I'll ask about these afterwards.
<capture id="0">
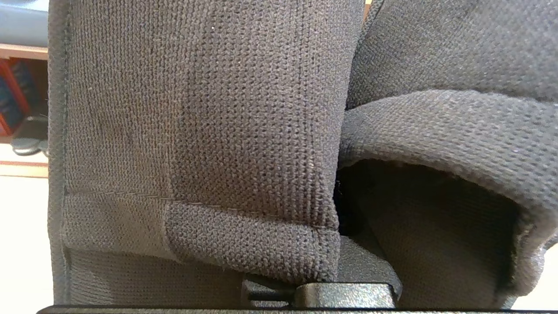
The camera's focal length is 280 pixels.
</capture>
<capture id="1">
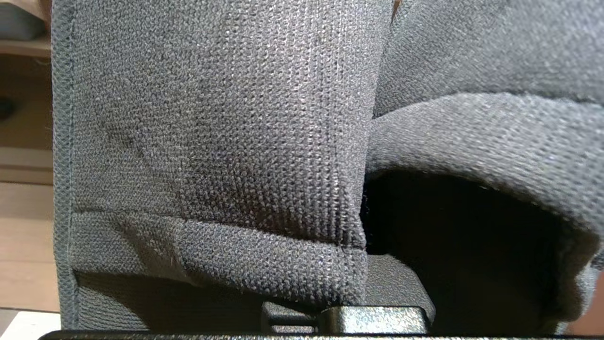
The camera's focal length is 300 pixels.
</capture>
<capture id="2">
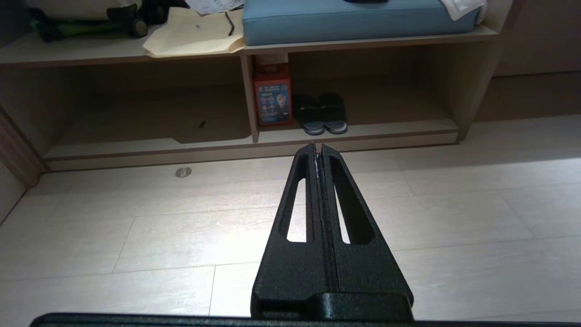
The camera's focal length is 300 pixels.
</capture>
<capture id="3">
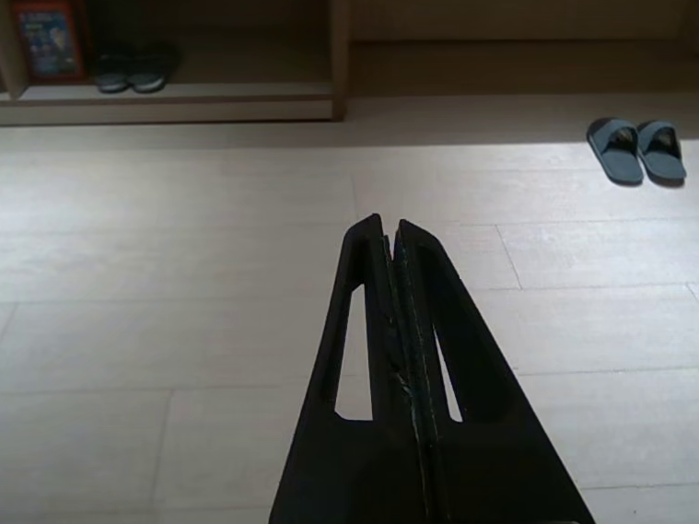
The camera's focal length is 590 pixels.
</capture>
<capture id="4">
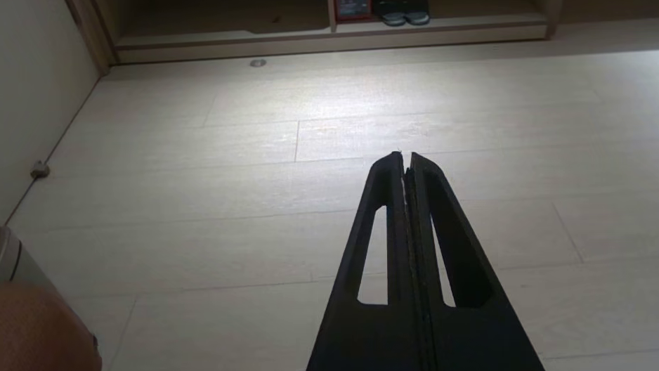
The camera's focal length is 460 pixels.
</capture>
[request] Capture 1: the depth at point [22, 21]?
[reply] 64.4 cm.
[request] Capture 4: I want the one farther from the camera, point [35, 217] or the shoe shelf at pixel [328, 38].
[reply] The shoe shelf at pixel [328, 38], I'd say.
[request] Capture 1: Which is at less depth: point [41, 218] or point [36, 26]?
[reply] Going with point [36, 26].
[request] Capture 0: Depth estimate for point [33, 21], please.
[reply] It's 60.7 cm away.
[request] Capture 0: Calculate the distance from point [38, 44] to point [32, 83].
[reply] The distance is about 47.4 cm.
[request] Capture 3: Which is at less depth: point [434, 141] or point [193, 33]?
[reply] Point [434, 141].
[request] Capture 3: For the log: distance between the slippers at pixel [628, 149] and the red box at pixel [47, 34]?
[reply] Roughly 145.5 cm in a straight line.
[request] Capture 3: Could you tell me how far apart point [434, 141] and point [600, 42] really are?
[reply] ~90.8 cm
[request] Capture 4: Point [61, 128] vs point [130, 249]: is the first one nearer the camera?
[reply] No
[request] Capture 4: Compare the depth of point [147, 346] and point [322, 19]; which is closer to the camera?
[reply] Point [147, 346], it seems.
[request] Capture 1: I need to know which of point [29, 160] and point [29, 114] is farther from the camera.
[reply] Point [29, 114], it's more distant.
